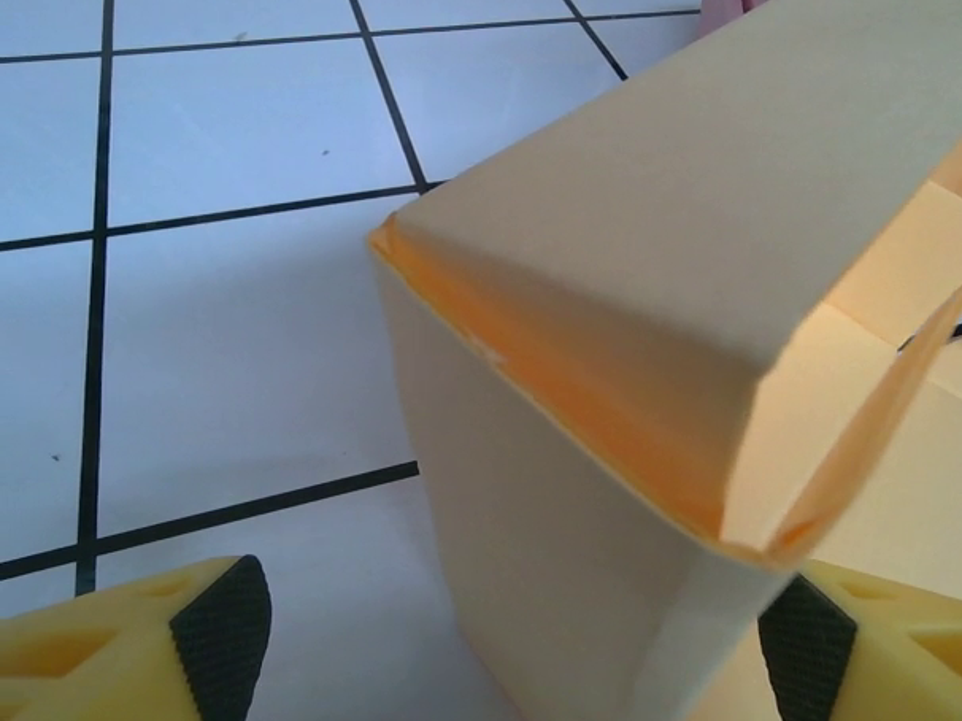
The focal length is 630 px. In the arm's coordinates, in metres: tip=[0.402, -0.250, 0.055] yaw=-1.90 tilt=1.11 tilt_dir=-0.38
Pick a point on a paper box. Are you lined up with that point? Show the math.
Paper box: pixel (654, 308)
Going straight down, the gripper lands at: (514, 588)
Gap right in the image ≈ 0.007 m
Gap up in the image ≈ 0.010 m
Image right, in the arm's axes = (cos(yaw), sin(yaw)) = (cos(-1.90), sin(-1.90)) = (-0.323, -0.946)
Image up, in the arm's axes = (-sin(yaw), cos(yaw)) = (0.946, -0.323)
Move = gap right × image right + gap up × image up = 0.007 × (-0.323, -0.946) + 0.010 × (0.946, -0.323) = (0.007, -0.010) m
New position = tip + move = (0.402, -0.250) + (0.007, -0.010) = (0.409, -0.260) m
Distance to move = √(0.007² + (-0.010)²) = 0.012 m
Lined up (within 0.02 m)? 0.012 < 0.02, so yes
